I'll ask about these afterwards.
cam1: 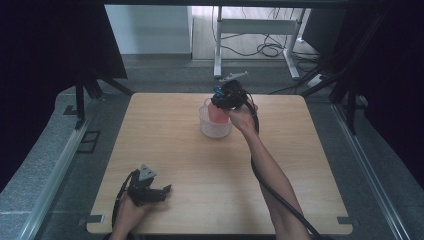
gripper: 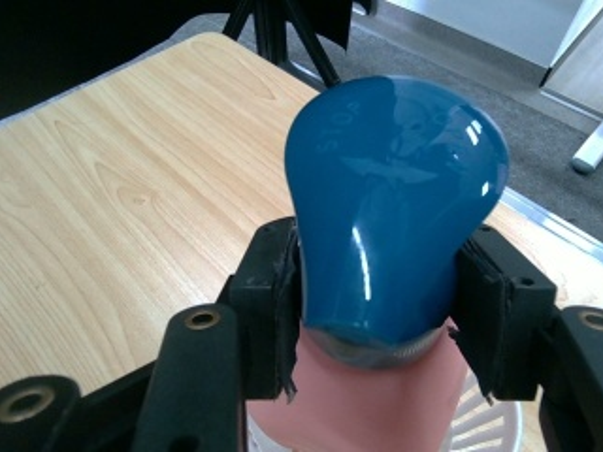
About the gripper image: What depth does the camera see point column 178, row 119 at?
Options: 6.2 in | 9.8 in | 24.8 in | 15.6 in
15.6 in
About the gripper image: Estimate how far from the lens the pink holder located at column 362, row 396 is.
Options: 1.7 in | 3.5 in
3.5 in
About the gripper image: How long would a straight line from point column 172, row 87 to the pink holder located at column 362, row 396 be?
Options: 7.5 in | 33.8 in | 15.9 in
15.9 in
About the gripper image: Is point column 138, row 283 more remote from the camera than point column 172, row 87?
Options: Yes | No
No
